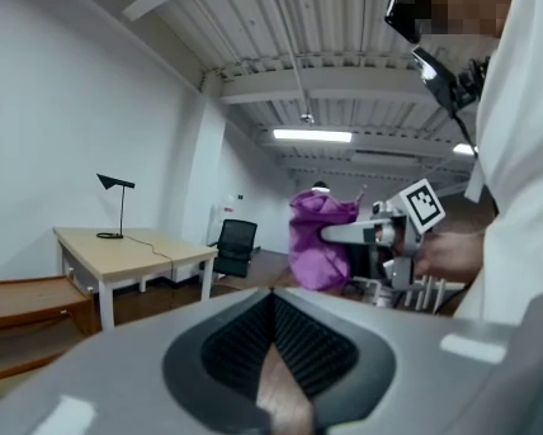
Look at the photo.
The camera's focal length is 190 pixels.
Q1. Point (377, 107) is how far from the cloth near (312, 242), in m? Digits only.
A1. 3.53

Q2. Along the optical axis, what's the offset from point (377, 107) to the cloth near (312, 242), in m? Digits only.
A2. -2.43

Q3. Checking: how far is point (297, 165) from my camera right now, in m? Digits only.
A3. 5.04

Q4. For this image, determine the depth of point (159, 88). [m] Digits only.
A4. 1.61

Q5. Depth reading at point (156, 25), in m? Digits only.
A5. 1.19

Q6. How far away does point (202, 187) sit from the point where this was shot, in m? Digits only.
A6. 2.36

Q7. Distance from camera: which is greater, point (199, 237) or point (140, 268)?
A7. point (199, 237)

